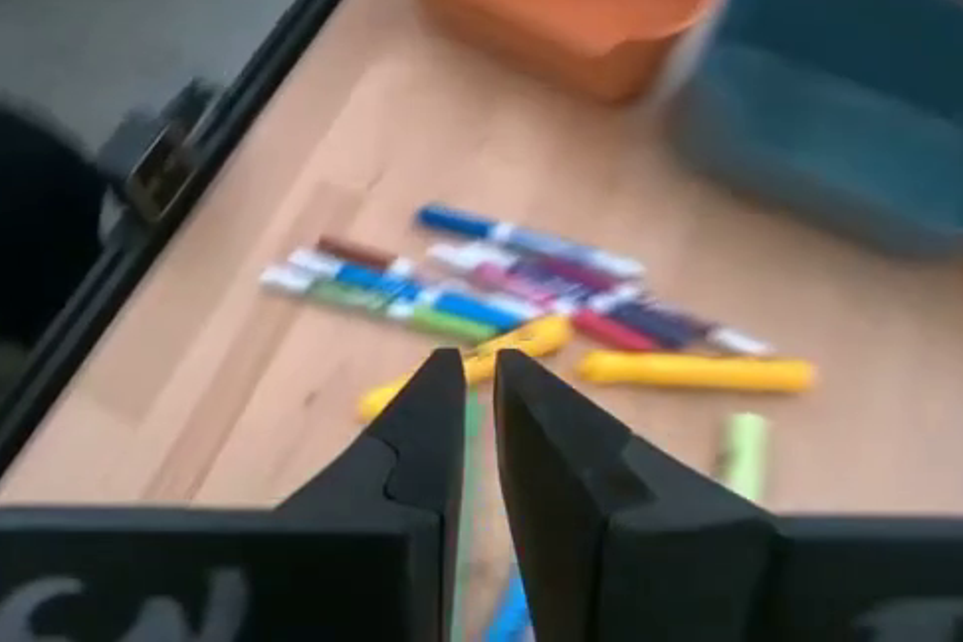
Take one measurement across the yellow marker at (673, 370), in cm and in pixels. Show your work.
Physical span: about 13.1 cm
Edges: (579, 366), (813, 377)
Span in the image = sqrt((813 - 579)^2 + (377 - 366)^2) = 234 px
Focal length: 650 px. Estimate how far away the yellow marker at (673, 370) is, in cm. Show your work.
Depth = focal length * physical span / span in the image = 650 * 13.1 / 234 = 36.4 cm
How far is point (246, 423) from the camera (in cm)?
35.8
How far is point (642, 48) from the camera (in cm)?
39.1
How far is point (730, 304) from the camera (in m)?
0.397
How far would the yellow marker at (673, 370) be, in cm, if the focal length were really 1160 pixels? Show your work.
Depth = focal length * physical span / span in the image = 1160 * 13.1 / 234 = 64.9 cm
